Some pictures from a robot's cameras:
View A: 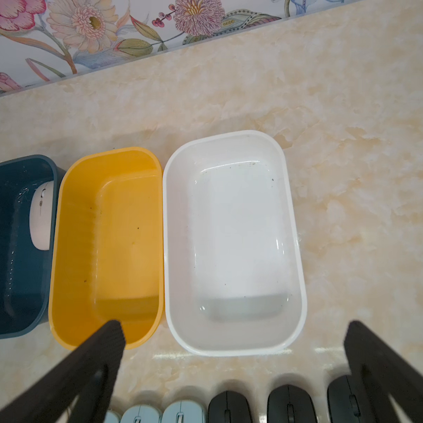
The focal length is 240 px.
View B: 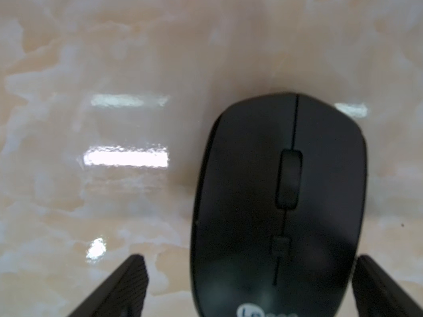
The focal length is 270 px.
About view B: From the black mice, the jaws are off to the left as seen in the photo.
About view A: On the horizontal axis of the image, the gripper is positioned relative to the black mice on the left.
